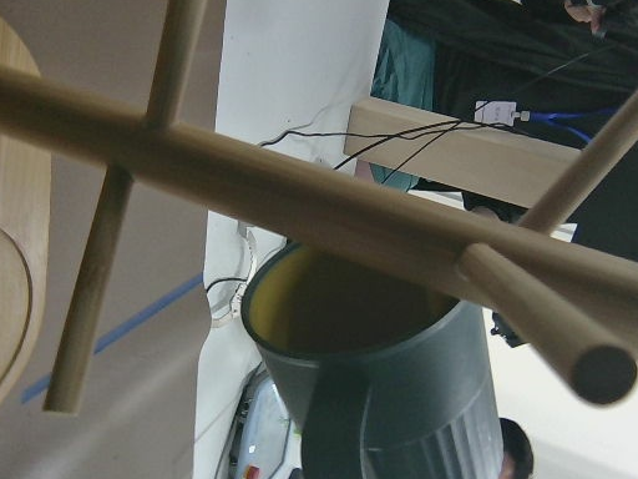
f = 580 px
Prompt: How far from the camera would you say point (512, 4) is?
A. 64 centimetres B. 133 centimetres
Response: B

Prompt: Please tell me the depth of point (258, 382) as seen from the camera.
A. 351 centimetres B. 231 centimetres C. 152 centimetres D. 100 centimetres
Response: D

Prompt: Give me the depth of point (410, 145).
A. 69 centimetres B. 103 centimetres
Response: B

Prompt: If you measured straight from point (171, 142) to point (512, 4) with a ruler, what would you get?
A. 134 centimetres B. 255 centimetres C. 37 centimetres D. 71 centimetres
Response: A

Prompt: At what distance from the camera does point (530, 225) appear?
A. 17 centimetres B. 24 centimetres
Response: A

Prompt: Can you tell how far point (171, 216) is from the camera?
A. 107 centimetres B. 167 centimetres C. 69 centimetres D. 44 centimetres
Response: D

